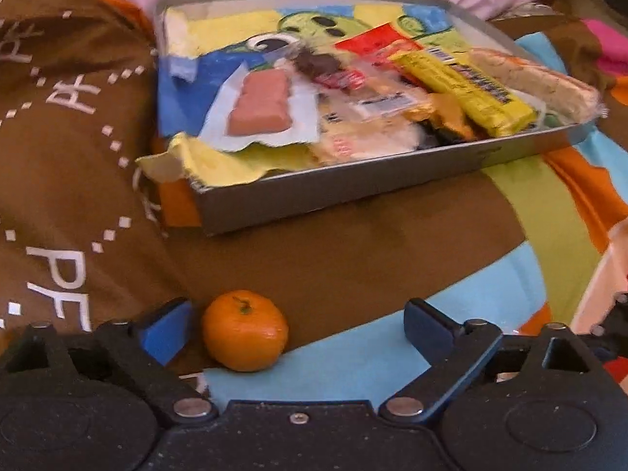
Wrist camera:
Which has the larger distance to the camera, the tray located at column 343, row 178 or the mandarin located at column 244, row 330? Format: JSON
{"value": "tray"}
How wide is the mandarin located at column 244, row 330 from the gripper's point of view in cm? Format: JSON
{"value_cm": 4}
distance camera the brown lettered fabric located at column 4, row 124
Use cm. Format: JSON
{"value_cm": 11}
